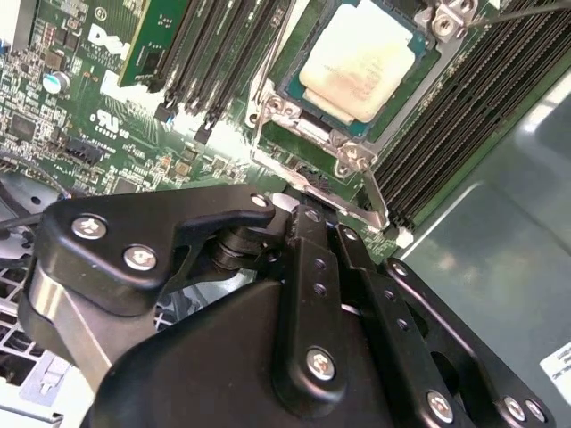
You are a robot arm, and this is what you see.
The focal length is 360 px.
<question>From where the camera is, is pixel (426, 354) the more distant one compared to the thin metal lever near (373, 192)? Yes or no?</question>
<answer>no</answer>
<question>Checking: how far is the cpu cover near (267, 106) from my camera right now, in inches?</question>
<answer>roughly 6.8 in</answer>
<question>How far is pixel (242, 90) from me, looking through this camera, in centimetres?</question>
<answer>roughly 17.4 cm</answer>
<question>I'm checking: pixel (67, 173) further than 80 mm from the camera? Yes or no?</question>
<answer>yes</answer>
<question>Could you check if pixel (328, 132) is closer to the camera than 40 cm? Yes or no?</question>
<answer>yes</answer>
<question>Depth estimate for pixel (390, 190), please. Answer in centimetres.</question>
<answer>roughly 20.0 cm</answer>
